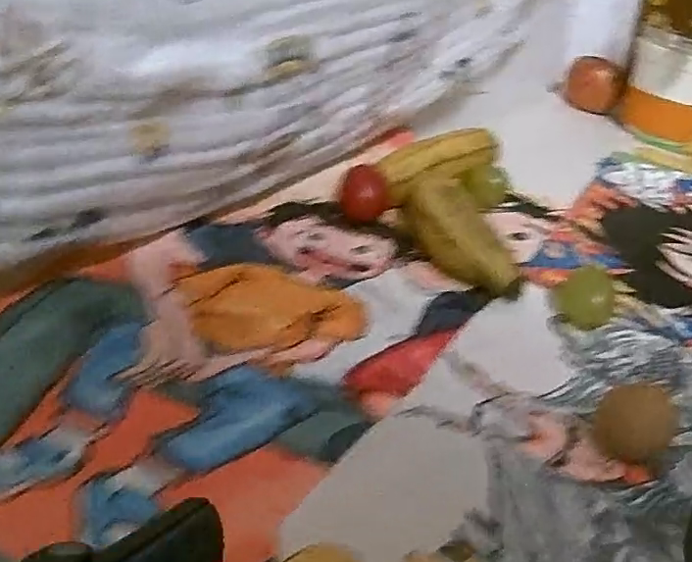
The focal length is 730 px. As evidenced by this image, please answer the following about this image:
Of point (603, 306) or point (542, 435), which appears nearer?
point (542, 435)

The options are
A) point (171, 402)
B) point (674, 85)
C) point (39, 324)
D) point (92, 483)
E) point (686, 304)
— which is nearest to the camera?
point (92, 483)

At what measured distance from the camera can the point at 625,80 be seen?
70.4 cm

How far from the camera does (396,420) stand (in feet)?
0.775

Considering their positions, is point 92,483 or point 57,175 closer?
point 92,483

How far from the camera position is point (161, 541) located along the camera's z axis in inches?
4.44

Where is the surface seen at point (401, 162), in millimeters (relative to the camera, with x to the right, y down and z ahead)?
(30, -66, 398)

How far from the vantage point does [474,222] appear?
0.333m

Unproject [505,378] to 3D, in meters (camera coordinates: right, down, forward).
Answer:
(0.059, 0.036, 0.265)

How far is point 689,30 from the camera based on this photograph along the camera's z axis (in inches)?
26.91

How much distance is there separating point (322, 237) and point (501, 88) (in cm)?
34.3

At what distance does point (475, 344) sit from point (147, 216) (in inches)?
5.68

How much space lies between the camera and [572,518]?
19.9 centimetres

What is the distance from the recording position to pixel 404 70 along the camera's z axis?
0.414 meters

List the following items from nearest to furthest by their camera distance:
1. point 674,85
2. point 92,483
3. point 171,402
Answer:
point 92,483, point 171,402, point 674,85

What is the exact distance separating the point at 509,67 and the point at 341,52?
1.094 feet

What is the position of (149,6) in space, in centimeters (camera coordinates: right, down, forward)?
(-7.3, -9.8, 24.3)

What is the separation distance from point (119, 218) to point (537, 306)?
7.27 inches

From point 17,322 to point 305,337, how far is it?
110 mm

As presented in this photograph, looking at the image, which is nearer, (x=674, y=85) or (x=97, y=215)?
(x=97, y=215)

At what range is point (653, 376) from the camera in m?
0.280

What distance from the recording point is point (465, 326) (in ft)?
0.982

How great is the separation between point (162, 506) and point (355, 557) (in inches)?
2.20
